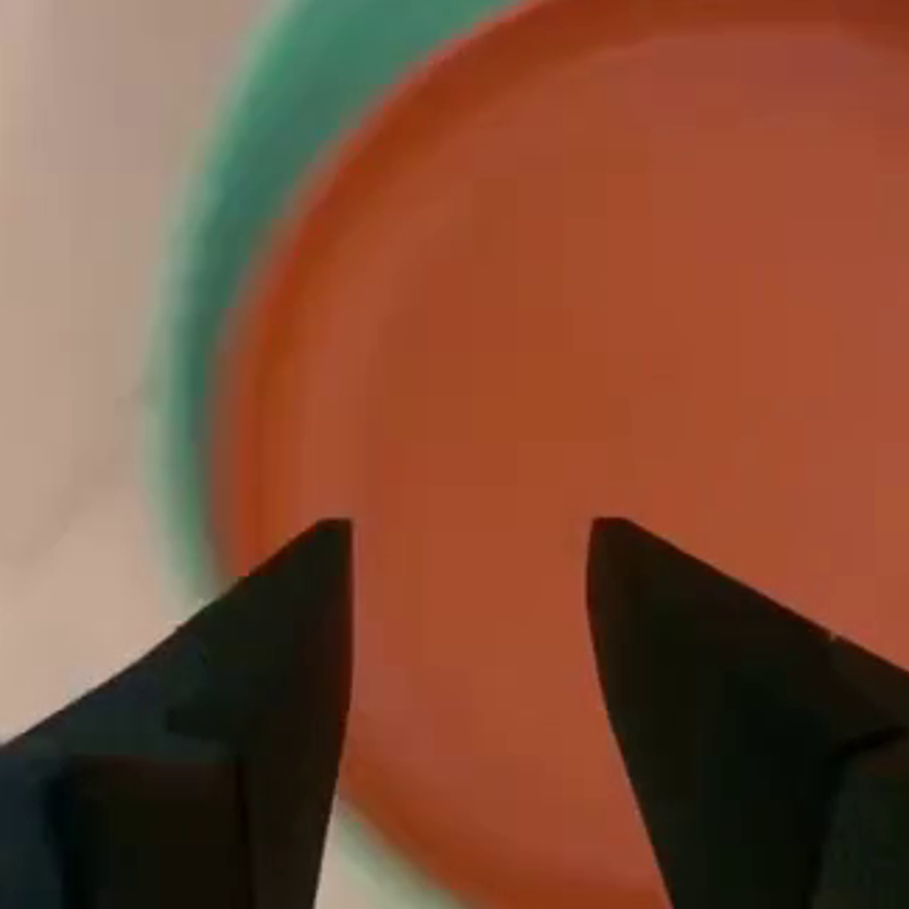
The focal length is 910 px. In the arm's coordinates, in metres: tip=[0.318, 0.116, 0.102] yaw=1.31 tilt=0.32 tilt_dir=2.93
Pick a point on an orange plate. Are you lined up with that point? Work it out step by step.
Orange plate: at (759, 269)
Spot straight below the gripper: (445, 492)
Offset right in the picture ≈ 0.069 m
Offset up in the picture ≈ 0.048 m
Picture right, in the arm's axes = (cos(yaw), sin(yaw)) = (cos(1.31), sin(1.31)) = (0.258, 0.966)
Picture up, in the arm's axes = (-sin(yaw), cos(yaw)) = (-0.966, 0.258)
Move = offset right × picture right + offset up × picture up = 0.069 × (0.258, 0.966) + 0.048 × (-0.966, 0.258) = (-0.029, 0.079) m
New position = tip + move = (0.318, 0.116) + (-0.029, 0.079) = (0.289, 0.195) m
Distance to move = √((-0.029)² + 0.079²) = 0.084 m
Lined up (within 0.02 m)? 0.084 ≥ 0.02, so no
